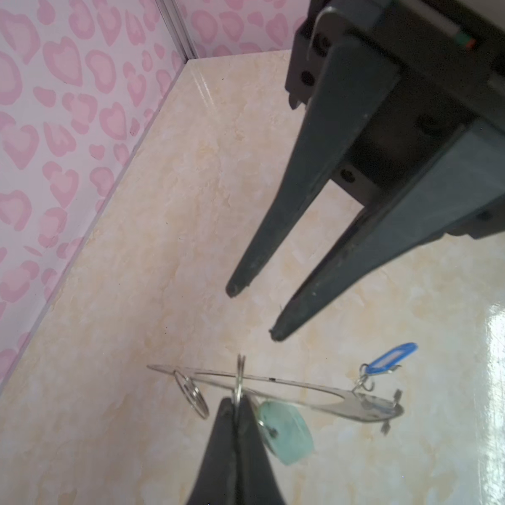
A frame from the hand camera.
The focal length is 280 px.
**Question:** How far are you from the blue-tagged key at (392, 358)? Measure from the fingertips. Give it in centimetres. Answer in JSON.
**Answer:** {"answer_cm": 29.6}

